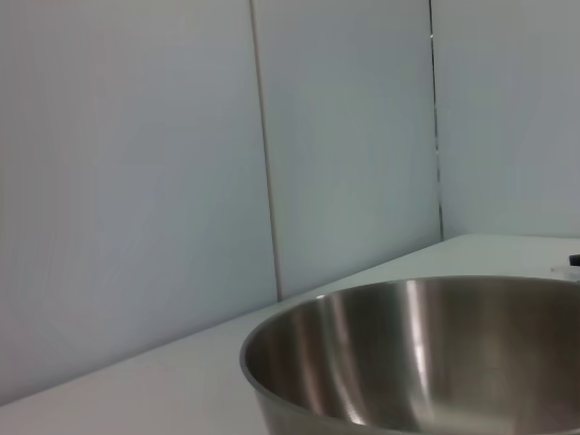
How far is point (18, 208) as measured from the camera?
1.693 ft

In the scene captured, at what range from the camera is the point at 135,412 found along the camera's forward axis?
1.564 feet

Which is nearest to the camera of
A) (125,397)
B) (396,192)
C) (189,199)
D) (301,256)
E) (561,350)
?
(561,350)

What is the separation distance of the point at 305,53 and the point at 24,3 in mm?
322

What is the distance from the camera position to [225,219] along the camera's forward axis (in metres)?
0.666

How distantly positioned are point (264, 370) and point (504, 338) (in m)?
0.161

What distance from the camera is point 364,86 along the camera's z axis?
0.821 metres

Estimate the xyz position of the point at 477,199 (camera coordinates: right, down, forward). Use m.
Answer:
(0.277, -0.027, 0.948)

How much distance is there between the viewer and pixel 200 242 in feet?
2.113

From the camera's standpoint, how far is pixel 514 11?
2.807 feet

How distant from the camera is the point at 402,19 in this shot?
2.864ft

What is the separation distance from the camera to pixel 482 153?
3.041ft

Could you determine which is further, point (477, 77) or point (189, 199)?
point (477, 77)

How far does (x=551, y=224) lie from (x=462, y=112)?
200 mm

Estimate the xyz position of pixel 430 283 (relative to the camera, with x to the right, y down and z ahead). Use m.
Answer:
(0.093, 0.043, 0.423)

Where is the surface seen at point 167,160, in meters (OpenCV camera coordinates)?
(-0.117, -0.055, 0.611)

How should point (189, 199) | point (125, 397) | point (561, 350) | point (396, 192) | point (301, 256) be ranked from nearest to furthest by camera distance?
1. point (561, 350)
2. point (125, 397)
3. point (189, 199)
4. point (301, 256)
5. point (396, 192)

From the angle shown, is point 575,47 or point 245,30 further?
point 575,47

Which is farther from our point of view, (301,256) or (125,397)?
(301,256)

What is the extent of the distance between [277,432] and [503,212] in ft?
2.400

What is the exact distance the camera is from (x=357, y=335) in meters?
0.405

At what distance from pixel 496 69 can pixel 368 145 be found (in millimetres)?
219

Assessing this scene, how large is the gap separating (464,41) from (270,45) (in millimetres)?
348
